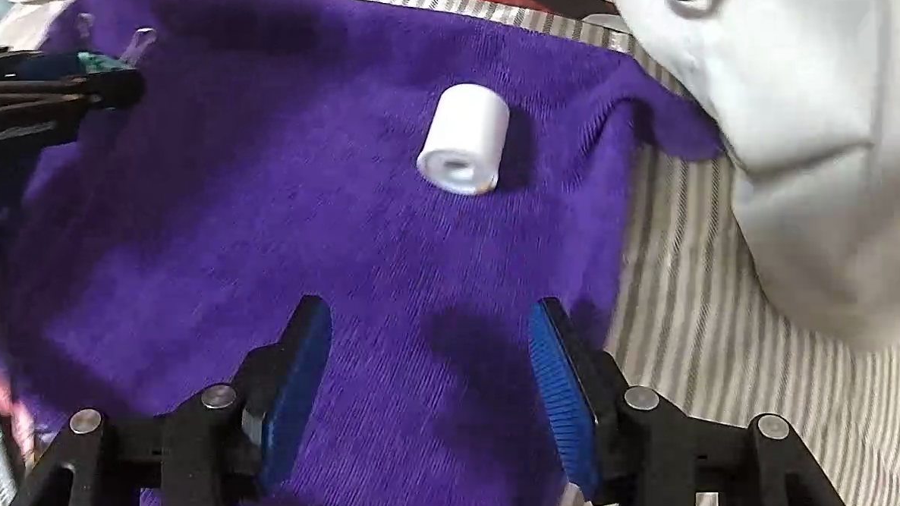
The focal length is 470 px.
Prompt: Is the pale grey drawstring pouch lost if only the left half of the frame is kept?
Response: Yes.

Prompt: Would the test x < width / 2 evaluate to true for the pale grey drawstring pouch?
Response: No.

